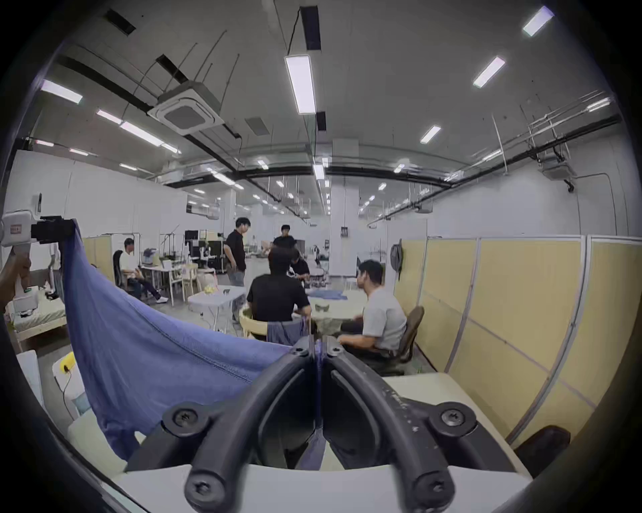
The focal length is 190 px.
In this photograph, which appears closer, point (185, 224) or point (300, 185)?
point (185, 224)

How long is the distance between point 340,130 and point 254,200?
4513 mm

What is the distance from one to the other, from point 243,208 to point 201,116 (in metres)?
5.782

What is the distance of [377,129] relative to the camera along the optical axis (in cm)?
541.8

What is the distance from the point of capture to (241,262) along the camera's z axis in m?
2.596

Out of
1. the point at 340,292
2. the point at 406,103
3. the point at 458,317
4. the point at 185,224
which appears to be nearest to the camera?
the point at 458,317

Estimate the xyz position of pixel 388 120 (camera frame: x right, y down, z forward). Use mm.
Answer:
(2148, -4367, 4788)

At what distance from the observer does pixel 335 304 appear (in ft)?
7.971

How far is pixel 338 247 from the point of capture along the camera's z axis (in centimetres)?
661.1

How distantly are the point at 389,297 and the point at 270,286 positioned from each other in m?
0.945

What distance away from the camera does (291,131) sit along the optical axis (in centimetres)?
573.9

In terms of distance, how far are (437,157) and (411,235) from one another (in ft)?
19.926

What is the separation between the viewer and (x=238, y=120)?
15.802ft

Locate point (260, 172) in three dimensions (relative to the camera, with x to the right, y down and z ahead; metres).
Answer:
(-2.102, -2.957, 5.994)

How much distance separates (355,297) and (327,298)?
423 mm

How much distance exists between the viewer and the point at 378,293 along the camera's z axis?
4.625 ft

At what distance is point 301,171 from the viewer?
5936 millimetres

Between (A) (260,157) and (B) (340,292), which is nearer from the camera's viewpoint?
(B) (340,292)

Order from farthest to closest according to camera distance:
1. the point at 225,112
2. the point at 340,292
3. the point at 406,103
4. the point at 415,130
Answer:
the point at 415,130
the point at 225,112
the point at 406,103
the point at 340,292

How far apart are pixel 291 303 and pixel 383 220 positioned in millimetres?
7038

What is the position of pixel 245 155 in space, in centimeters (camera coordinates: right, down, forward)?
(-276.9, -375.6, 598.5)

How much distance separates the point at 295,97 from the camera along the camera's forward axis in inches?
80.67

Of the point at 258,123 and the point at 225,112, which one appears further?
the point at 258,123
